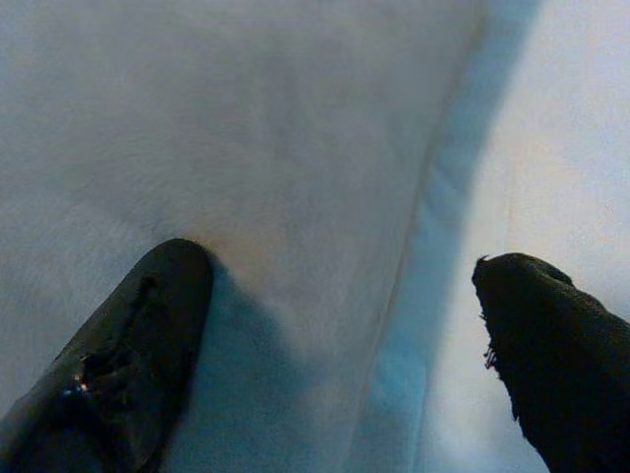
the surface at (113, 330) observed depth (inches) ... 2.5
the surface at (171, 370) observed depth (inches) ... 2.8
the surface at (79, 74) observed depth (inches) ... 4.3
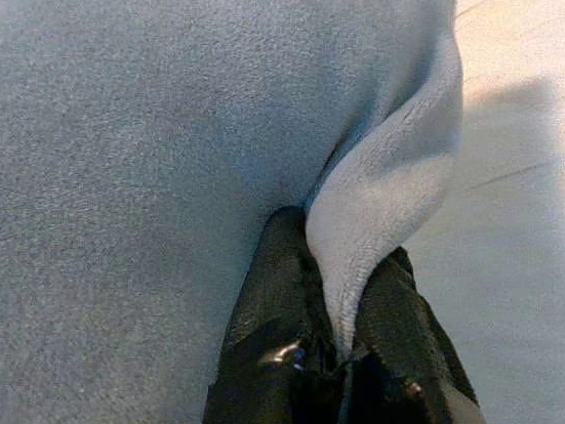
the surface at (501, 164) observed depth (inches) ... 10.7
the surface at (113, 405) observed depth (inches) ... 2.5
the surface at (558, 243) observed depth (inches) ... 8.5
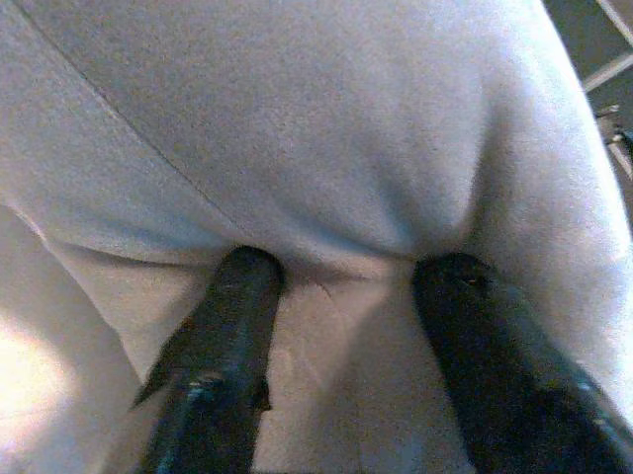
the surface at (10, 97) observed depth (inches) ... 2.4
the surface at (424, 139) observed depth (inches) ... 2.7
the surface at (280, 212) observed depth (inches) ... 3.1
